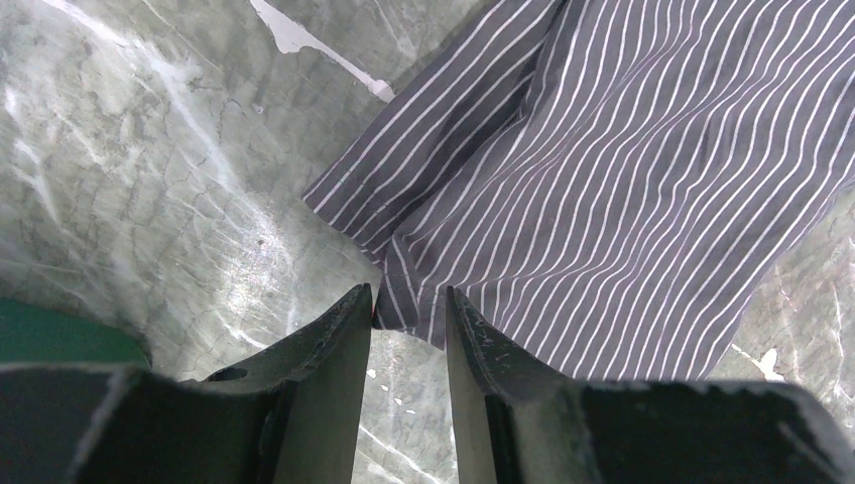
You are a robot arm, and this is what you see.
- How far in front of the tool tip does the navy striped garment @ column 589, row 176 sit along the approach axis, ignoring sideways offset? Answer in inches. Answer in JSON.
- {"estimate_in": 2}
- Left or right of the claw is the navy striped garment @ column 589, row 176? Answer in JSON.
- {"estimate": "right"}
